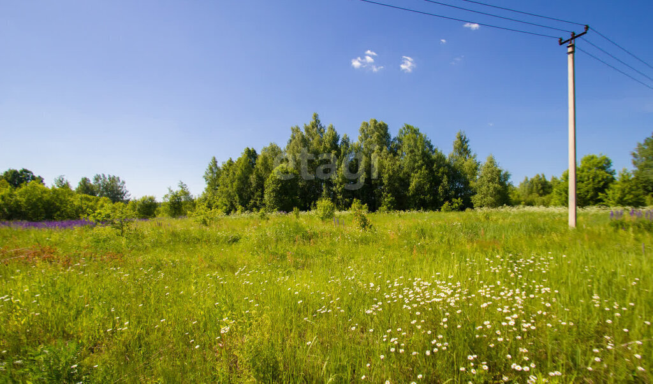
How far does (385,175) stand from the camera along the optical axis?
29.5m

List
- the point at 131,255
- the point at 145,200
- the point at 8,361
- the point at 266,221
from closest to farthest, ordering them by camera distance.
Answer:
the point at 8,361
the point at 131,255
the point at 266,221
the point at 145,200

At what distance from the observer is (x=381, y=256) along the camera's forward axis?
5.60m

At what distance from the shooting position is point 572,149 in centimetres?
745

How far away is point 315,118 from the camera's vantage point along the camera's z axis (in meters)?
36.6

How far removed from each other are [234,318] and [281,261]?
3372 mm

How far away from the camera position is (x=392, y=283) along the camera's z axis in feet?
12.7

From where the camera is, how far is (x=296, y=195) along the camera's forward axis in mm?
31797

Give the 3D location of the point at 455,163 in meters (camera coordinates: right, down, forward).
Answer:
(18.03, -4.01, 32.19)

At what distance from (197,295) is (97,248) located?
6.54 m

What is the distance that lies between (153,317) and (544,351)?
4381mm

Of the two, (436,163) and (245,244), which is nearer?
(245,244)

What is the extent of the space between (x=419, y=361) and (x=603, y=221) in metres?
9.94

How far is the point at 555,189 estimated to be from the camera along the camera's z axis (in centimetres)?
2861

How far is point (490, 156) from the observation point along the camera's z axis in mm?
31141

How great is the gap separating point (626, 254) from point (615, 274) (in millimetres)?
1777

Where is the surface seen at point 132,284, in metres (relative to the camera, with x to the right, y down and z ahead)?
(-3.43, 1.64, 4.07)

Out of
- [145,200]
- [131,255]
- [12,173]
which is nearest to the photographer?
[131,255]

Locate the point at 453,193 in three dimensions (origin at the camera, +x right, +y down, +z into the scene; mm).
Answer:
(16220, 244, 29391)

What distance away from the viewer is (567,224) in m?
8.02

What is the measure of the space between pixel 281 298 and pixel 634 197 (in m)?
30.5

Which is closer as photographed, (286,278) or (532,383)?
(532,383)

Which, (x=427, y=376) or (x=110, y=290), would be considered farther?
(x=110, y=290)
